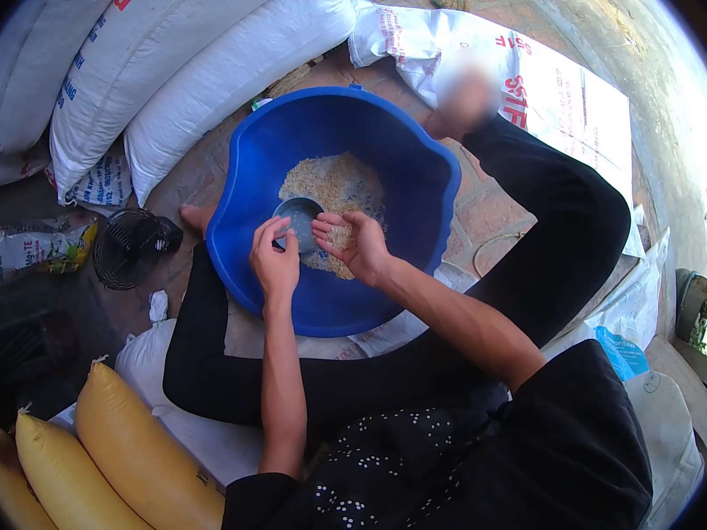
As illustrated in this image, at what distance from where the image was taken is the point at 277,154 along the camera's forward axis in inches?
21.58

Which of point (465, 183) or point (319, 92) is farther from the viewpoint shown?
point (465, 183)

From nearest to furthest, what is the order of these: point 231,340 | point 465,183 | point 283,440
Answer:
point 283,440 → point 465,183 → point 231,340

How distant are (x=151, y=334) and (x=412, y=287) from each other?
0.684 meters

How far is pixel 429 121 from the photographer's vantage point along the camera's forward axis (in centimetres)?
55.7

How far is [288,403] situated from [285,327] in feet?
0.405

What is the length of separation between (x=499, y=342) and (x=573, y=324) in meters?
0.426

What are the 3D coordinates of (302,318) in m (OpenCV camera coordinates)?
(-0.099, 0.103, 0.512)

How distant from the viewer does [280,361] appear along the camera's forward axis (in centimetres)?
39.4

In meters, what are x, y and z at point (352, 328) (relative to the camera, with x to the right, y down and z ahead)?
(-0.002, 0.113, 0.479)

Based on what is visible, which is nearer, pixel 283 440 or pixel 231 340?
pixel 283 440

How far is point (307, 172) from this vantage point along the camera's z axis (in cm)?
61.1

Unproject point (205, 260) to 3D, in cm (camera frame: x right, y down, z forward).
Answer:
(-32.8, -1.2, 53.8)

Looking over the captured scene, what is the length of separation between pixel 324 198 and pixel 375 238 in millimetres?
274

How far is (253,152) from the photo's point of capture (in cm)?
47.6

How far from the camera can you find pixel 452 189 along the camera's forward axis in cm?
42.0

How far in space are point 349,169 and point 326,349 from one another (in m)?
0.446

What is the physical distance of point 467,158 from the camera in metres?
0.581

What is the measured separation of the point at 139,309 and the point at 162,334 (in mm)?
349

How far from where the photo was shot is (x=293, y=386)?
15.49 inches

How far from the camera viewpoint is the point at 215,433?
0.548 m

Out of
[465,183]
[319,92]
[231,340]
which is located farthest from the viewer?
[231,340]

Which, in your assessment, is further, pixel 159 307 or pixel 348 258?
pixel 159 307
